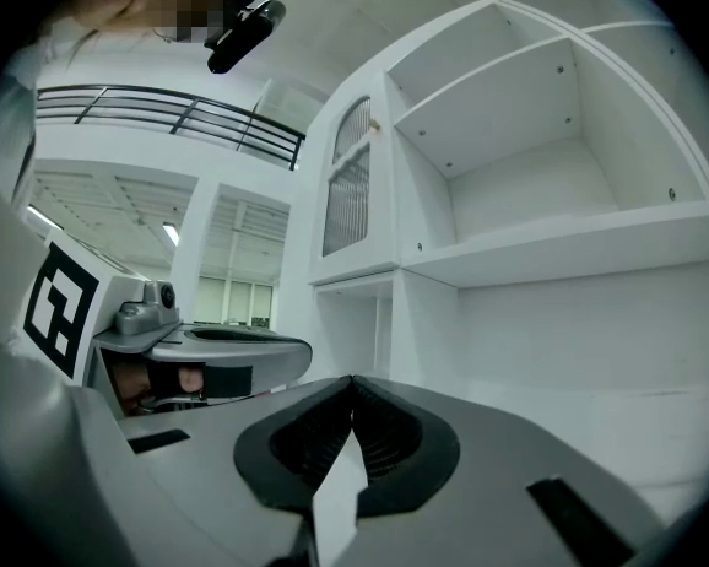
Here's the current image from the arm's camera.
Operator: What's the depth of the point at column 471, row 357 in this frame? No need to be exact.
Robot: Roughly 36 cm from the viewpoint.
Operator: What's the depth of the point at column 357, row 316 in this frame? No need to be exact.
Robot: Roughly 54 cm from the viewpoint.
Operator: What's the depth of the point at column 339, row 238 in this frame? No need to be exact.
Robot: Roughly 42 cm from the viewpoint.
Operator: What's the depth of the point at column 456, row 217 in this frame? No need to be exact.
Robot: Roughly 43 cm from the viewpoint.
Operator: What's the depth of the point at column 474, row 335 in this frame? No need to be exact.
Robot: Roughly 36 cm from the viewpoint.
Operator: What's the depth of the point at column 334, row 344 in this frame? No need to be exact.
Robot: Roughly 48 cm from the viewpoint.
